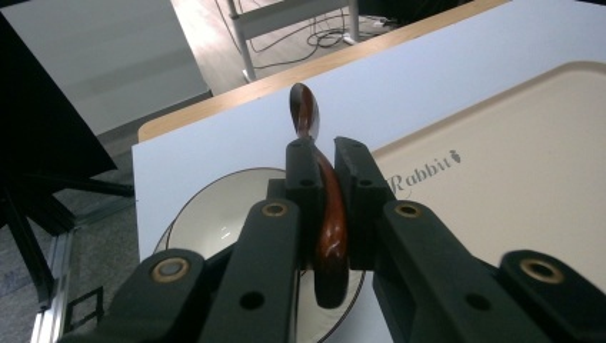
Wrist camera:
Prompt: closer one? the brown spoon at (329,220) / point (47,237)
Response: brown spoon at (329,220)

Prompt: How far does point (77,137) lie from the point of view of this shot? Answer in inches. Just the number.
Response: 45.7

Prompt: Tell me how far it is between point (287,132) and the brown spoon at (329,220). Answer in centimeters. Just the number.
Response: 33.9

